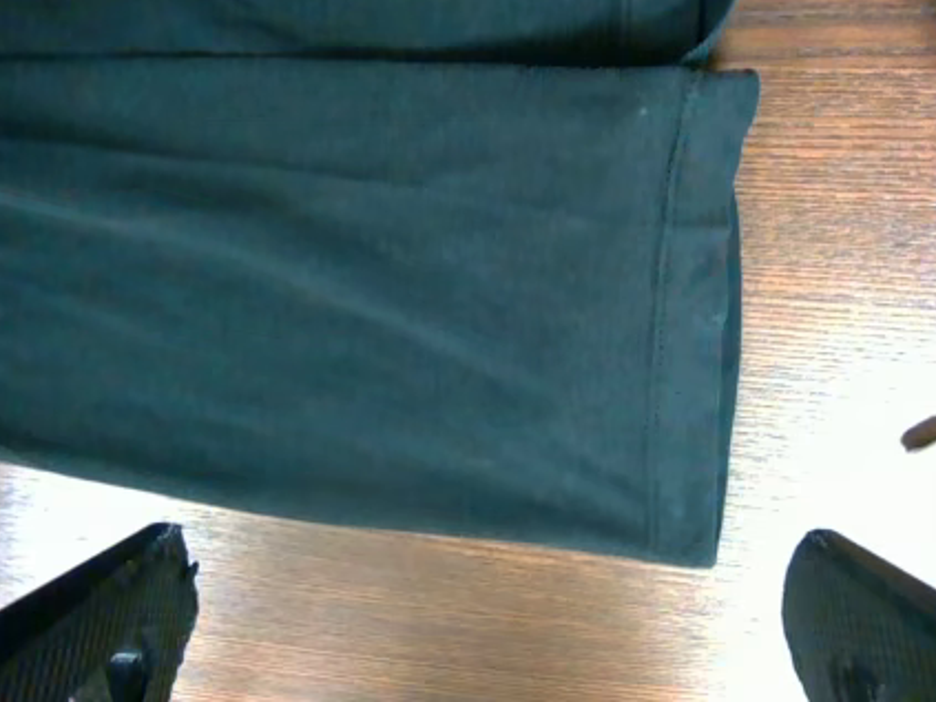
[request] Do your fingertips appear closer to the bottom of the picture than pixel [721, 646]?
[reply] no
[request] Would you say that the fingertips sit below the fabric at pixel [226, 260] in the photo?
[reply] yes
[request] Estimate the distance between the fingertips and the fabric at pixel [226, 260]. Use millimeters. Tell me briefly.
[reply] approx 200 millimeters
